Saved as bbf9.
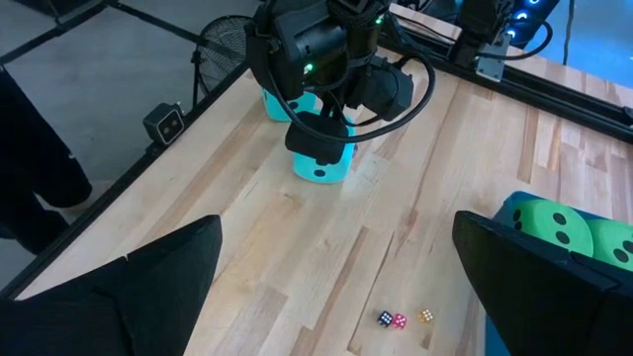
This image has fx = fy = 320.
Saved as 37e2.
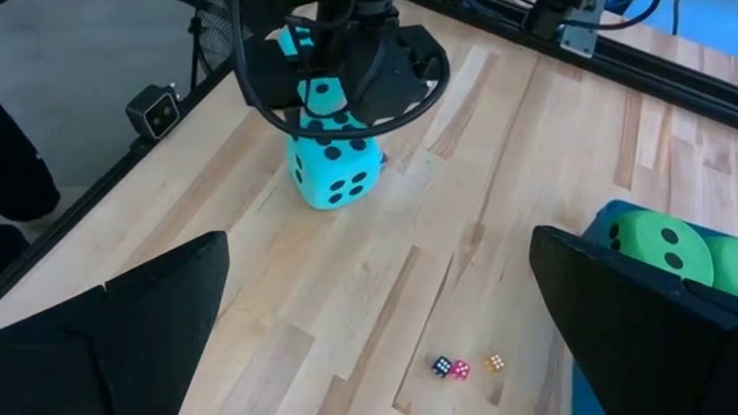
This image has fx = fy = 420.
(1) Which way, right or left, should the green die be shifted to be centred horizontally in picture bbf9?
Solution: Left
